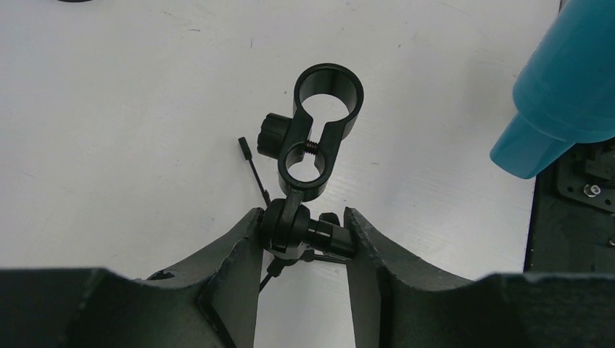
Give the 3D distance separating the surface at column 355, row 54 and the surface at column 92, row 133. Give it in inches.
11.5
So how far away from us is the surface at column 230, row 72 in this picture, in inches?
13.6
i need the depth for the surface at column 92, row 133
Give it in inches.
12.4
